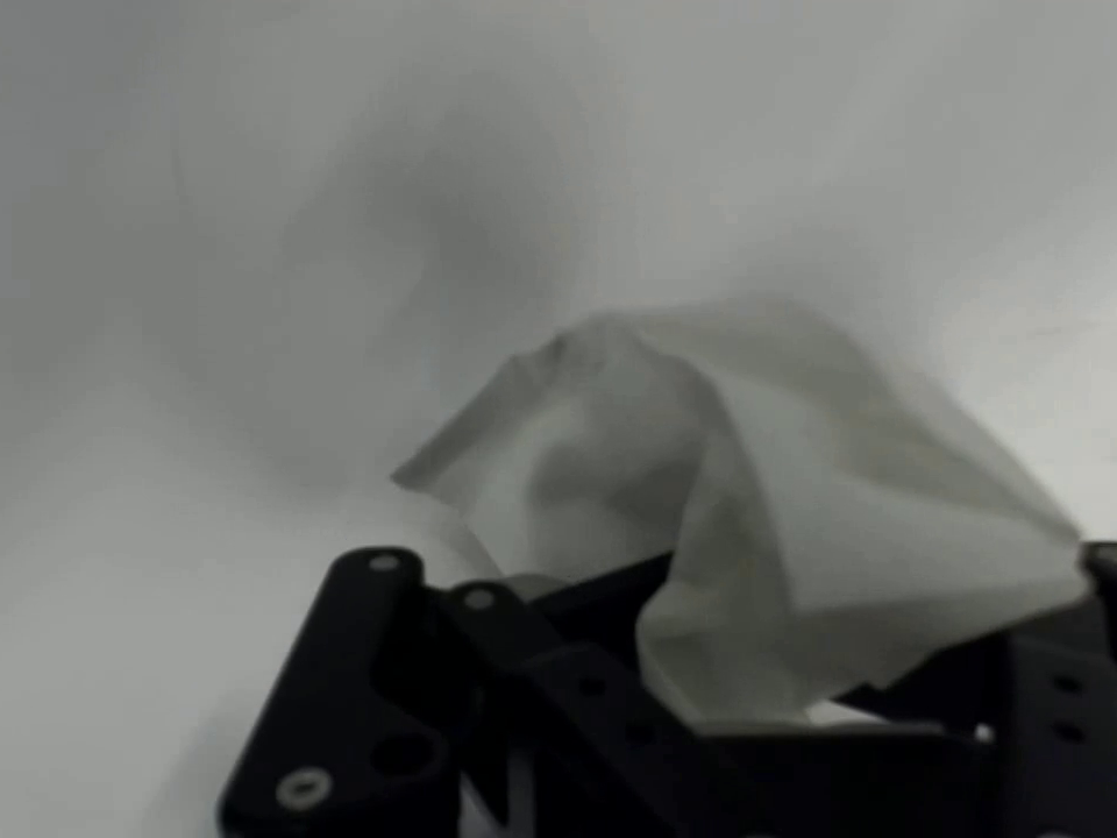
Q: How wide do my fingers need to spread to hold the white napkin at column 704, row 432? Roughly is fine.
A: roughly 8 cm
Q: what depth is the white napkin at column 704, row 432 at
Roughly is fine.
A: roughly 15 cm
